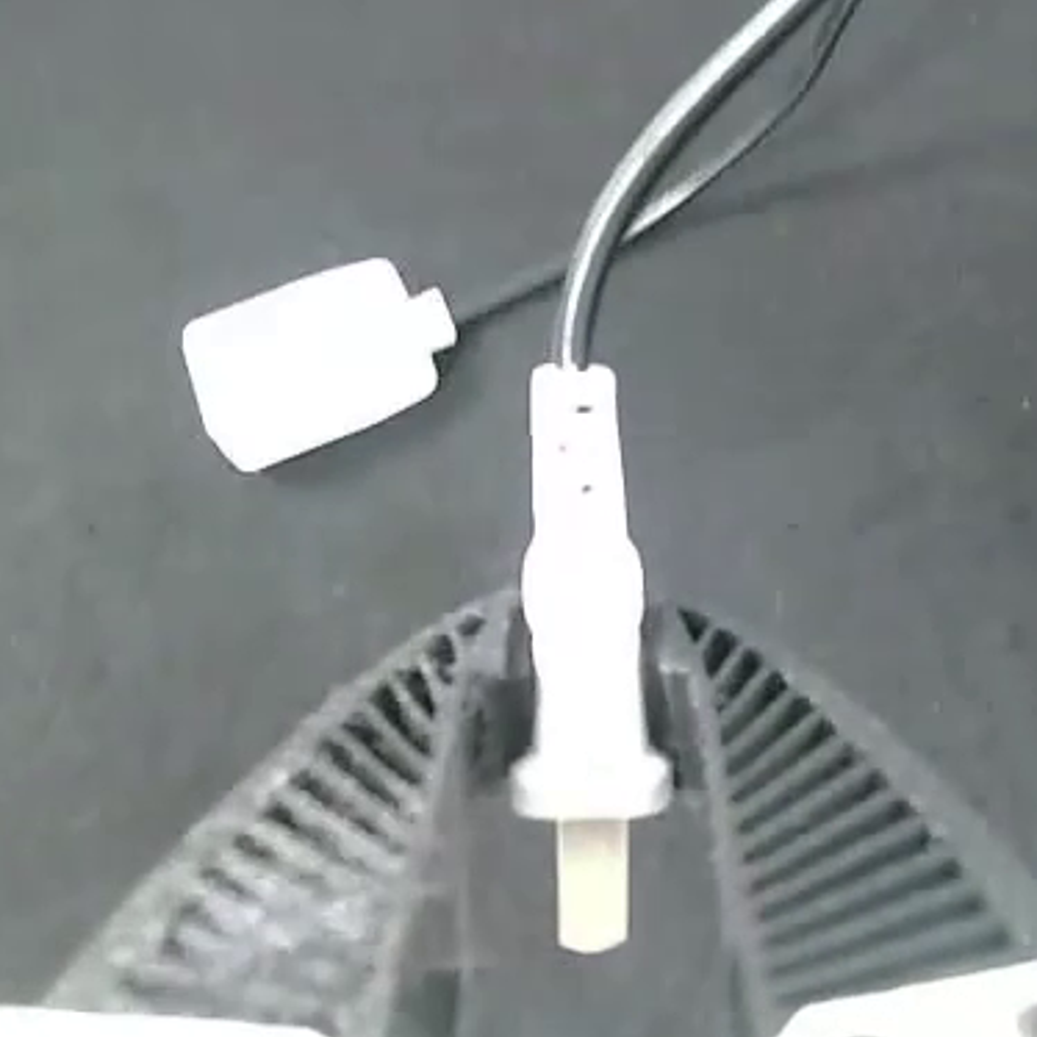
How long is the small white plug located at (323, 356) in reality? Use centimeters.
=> 5.6
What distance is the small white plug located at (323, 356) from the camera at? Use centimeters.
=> 27.0
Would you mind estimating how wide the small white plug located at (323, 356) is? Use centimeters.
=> 3.5
